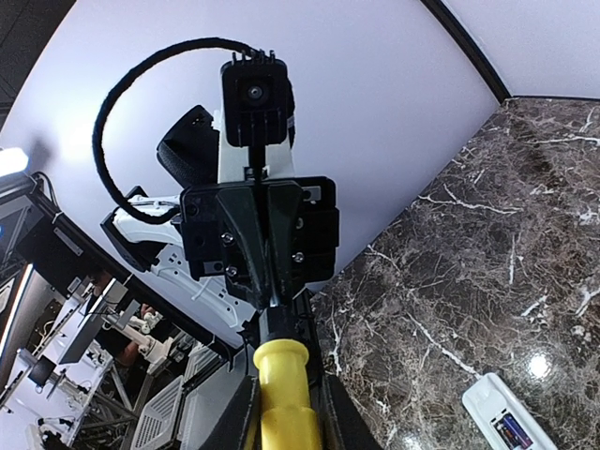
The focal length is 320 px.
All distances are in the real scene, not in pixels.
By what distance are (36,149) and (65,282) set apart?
39.6cm

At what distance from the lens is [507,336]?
306 mm

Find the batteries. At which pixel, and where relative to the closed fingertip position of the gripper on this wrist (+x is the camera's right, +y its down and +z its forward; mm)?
[511, 432], offset (209, 145, 118)

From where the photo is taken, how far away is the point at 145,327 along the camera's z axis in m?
1.214

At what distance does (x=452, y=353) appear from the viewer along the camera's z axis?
0.356 m

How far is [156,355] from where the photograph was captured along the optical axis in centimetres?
125.6

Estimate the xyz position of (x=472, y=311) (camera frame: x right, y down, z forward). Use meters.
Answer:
(0.244, 0.115, 0.376)

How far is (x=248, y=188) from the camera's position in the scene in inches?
7.09

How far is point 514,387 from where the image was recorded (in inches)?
10.10

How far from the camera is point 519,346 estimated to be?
284mm

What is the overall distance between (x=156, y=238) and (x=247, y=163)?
28.4cm

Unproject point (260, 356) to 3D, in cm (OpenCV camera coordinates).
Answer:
(-1.0, 4.2, 9.8)

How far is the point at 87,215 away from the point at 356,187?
26.35 inches

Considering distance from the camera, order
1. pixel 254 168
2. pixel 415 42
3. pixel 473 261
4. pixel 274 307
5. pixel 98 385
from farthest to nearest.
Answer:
pixel 98 385 > pixel 415 42 > pixel 473 261 > pixel 254 168 > pixel 274 307

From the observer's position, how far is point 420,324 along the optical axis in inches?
17.20

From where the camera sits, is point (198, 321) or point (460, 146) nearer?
point (460, 146)

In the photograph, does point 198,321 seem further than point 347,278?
Yes

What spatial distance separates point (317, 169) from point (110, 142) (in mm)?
486
